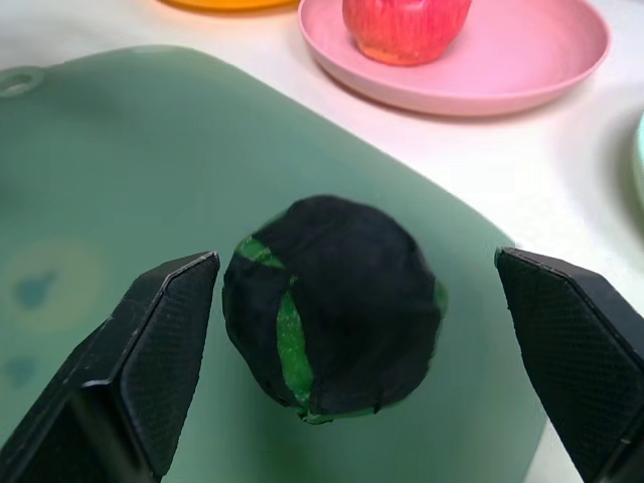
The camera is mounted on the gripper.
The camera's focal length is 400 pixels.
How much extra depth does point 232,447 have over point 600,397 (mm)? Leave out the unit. 22
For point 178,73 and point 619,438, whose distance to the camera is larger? point 178,73
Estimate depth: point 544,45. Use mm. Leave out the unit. 262
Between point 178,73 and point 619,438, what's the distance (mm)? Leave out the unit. 278
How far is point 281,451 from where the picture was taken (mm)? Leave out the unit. 88
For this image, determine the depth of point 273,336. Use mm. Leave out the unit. 90
